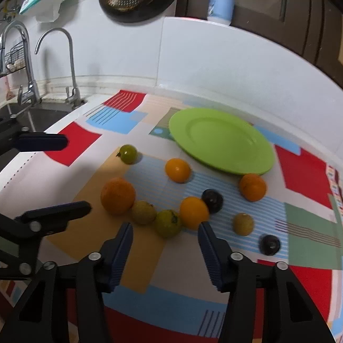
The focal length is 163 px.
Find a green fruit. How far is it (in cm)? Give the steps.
Position in the image: (168, 223)
Edge pixels: (154, 228), (180, 219)
Span in the image = √((180 − 154)² + (228 − 219)²) = 28 px
Actual span ≈ 2.8 cm
Depth = focal length × actual span / span in the image = 163 × 2.8 / 28 = 16.3 cm
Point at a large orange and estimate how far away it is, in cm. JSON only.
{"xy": [117, 195], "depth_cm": 16.0}
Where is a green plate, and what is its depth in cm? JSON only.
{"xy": [220, 139], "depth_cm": 30.2}
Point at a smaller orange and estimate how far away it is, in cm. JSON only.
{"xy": [193, 212], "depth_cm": 16.5}
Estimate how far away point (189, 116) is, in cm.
32.8
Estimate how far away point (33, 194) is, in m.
0.178
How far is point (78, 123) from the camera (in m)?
0.286
